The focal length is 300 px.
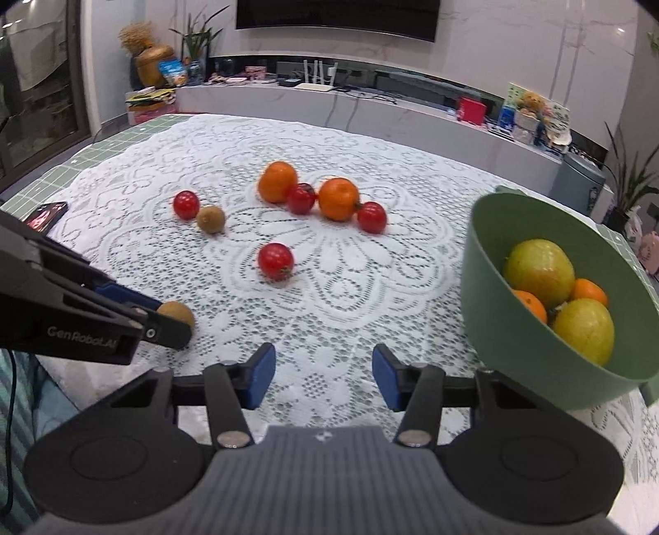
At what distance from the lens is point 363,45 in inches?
54.08

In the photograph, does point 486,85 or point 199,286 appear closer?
point 199,286

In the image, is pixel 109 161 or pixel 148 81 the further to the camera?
pixel 148 81

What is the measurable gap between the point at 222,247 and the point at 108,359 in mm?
181

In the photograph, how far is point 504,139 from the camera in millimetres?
1218

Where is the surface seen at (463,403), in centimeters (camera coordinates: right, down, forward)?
(4.1, 3.7, 8.0)

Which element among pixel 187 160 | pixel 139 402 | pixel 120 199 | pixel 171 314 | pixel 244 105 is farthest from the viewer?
pixel 244 105

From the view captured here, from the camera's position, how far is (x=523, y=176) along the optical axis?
50.37 inches

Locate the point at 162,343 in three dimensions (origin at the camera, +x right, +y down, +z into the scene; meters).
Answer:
(-0.092, 0.037, 0.155)

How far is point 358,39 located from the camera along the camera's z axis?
135.3 centimetres

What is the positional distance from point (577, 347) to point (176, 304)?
0.28 metres

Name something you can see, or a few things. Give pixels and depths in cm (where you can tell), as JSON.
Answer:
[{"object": "long counter", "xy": [371, 107], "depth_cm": 138.8}, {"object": "green bowl", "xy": [515, 329], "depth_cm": 13.8}, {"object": "phone", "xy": [45, 214]}]

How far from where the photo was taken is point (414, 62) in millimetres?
1347

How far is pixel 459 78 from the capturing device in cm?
131.3

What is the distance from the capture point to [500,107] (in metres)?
1.34

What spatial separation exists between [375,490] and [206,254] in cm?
25.4

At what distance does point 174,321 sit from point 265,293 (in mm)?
82

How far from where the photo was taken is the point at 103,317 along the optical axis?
9.5cm
